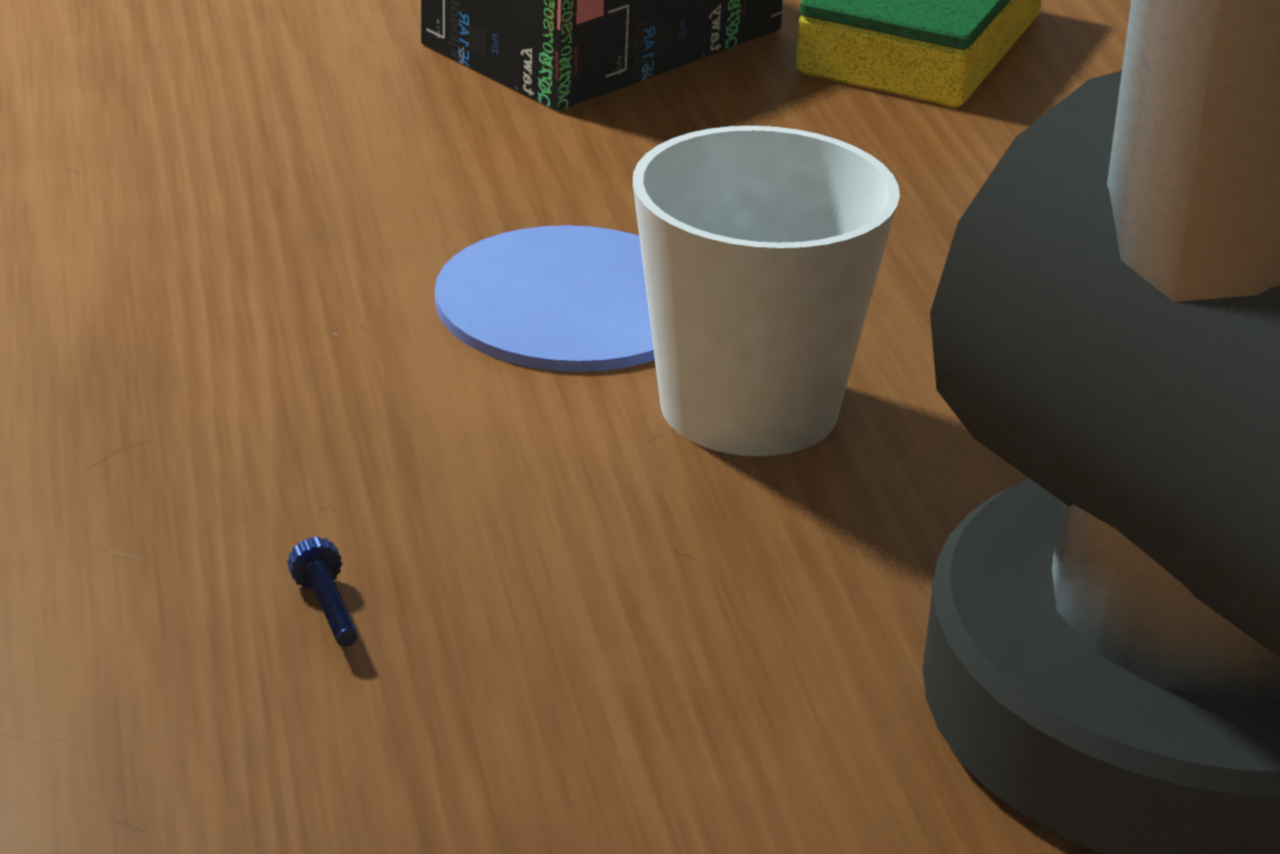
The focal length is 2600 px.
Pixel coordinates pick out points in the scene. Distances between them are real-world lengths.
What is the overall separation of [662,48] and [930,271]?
176 millimetres

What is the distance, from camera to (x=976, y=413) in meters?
0.645

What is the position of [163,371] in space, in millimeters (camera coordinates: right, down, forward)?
(-148, -17, 807)

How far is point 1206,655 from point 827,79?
0.433 metres

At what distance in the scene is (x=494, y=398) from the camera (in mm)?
801

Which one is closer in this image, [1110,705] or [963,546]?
[1110,705]

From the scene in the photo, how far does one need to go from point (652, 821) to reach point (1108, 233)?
0.180 metres

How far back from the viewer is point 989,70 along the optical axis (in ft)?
3.332

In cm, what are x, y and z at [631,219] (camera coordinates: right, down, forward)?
(-0.3, -7.2, 90.5)

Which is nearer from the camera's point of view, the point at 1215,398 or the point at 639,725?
the point at 1215,398

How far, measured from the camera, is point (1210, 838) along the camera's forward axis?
616mm

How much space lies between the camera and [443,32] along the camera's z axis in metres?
1.008

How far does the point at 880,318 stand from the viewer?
853 mm

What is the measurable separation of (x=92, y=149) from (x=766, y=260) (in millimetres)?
312

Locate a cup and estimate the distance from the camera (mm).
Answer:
(753, 303), 742 mm

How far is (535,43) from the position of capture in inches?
38.18

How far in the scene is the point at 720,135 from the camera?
0.790 metres

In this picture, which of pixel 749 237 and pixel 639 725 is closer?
pixel 639 725
